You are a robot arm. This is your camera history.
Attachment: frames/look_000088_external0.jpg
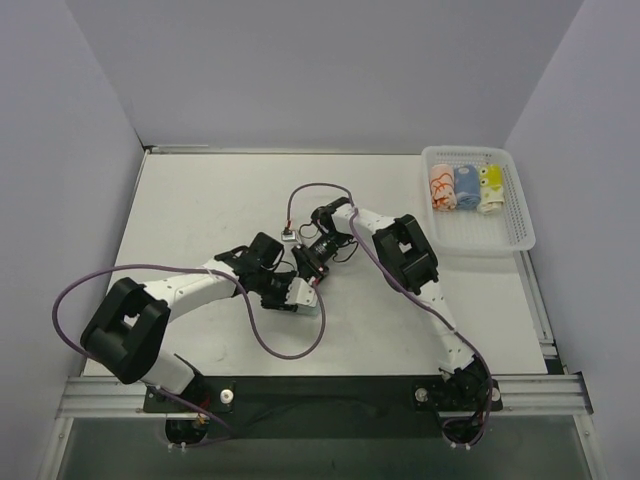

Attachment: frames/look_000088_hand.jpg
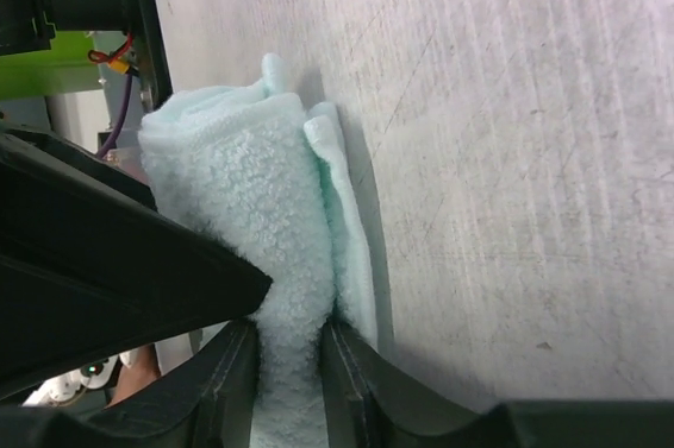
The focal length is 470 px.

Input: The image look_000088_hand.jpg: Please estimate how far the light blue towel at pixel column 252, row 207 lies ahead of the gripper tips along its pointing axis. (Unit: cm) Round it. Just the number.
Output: 1
